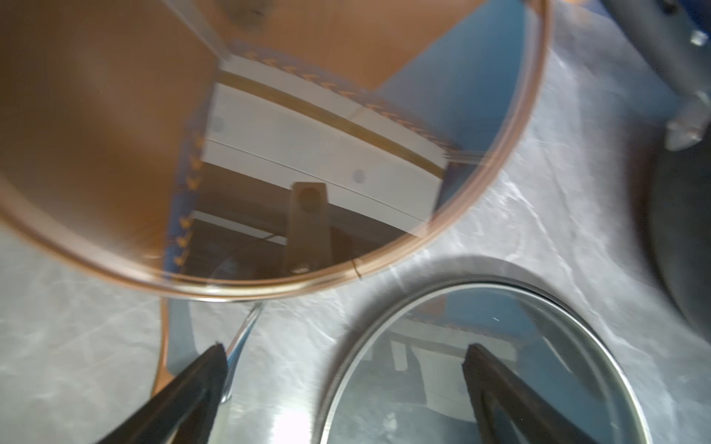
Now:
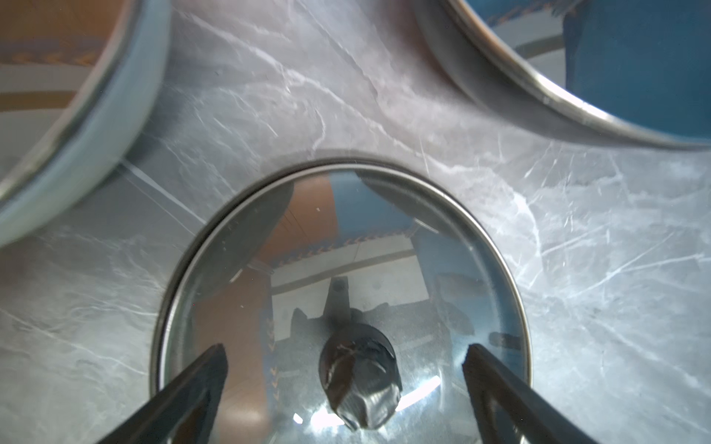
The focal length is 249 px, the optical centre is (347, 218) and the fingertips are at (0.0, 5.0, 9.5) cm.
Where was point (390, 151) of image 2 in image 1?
[570, 295]
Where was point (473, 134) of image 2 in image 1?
[646, 317]
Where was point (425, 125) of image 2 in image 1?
[606, 286]
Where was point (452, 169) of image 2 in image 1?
[618, 340]
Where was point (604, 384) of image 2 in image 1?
out of view
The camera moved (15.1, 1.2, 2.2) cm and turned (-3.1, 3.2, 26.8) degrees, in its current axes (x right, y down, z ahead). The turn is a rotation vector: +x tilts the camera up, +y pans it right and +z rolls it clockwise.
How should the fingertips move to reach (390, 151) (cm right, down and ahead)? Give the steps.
Match in image 1: (570, 295)
Lens distortion: small
Without the rotation = (570, 295) rotated by (3.1, -3.2, -26.8) degrees = (553, 178)
Disparity in x = 553 − 390 = 163 px
Pixels from centre = 553 − 347 = 206 px
Depth = (focal length × move right − pixels from centre × move ahead) ÷ disparity = (249 × 15.1 − 206 × 2.2) ÷ 163 = (3759.9 − 453.2) ÷ 163 = 3306.7 ÷ 163 = 20.3 cm
Right of the camera ≈ 3.5 cm
Down from the camera ≈ -5.2 cm
Offset = (right, down, depth) − fingertips = (3.5, -5.2, 20.3) − (0.0, 5.0, 9.5) = (3.5, -10.2, 10.8) cm
Is that point where the fingertips would close? no
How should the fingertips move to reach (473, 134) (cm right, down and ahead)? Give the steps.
Match in image 1: (646, 317)
Lens distortion: small
Without the rotation = (646, 317) rotated by (3.1, -3.2, -26.8) degrees = (621, 165)
Disparity in x = 621 − 473 = 148 px
Pixels from centre = 621 − 347 = 274 px
Depth = (focal length × move right − pixels from centre × move ahead) ÷ disparity = (249 × 15.1 − 274 × 2.2) ÷ 148 = (3759.9 − 602.8) ÷ 148 = 3157.1 ÷ 148 = 21.3 cm
Right of the camera ≈ 10.8 cm
Down from the camera ≈ -6.8 cm
Offset = (right, down, depth) − fingertips = (10.8, -6.8, 21.3) − (0.0, 5.0, 9.5) = (10.8, -11.8, 11.8) cm
Is that point where the fingertips would close? no
